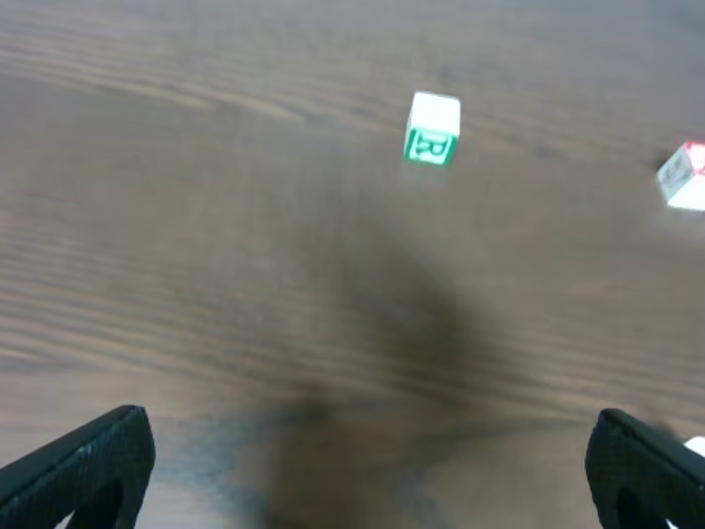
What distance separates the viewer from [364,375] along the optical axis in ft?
0.779

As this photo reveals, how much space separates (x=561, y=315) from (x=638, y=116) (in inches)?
7.79

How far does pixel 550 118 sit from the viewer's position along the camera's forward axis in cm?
34.7

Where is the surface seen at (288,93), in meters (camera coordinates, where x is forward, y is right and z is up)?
(0.334, -0.045, 0.120)

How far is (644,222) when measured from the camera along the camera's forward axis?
30.4 cm

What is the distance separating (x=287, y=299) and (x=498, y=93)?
0.754 ft

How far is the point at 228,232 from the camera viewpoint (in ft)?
0.891

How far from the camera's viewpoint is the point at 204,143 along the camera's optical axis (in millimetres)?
303

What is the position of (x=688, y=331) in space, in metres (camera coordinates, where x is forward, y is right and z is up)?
(0.266, 0.192, -0.038)

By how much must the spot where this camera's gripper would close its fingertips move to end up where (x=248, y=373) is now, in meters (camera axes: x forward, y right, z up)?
(0.137, -0.052, -0.019)

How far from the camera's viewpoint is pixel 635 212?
1.010ft

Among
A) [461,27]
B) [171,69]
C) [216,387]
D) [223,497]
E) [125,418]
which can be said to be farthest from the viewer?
[461,27]

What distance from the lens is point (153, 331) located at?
0.239 meters

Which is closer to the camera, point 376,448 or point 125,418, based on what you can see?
point 125,418

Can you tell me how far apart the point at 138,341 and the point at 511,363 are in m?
0.189

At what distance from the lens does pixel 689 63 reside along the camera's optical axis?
400mm

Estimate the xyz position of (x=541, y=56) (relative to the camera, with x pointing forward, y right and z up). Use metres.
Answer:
(0.385, 0.155, 0.170)

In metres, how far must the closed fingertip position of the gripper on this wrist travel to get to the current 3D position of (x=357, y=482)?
0.133

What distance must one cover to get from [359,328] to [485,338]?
6.8cm

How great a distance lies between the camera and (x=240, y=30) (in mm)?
365

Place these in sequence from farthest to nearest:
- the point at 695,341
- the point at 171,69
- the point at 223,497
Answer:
the point at 171,69 > the point at 695,341 > the point at 223,497

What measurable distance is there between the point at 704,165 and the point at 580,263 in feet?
0.350

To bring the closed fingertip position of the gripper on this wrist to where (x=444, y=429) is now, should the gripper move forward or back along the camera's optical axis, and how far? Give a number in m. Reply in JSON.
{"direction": "forward", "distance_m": 0.132}

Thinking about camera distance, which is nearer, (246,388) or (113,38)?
(246,388)

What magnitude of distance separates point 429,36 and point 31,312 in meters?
0.338

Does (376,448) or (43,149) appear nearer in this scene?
(376,448)

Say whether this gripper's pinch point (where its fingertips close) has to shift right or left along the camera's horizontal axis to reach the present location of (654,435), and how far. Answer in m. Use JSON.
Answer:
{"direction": "right", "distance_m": 0.049}
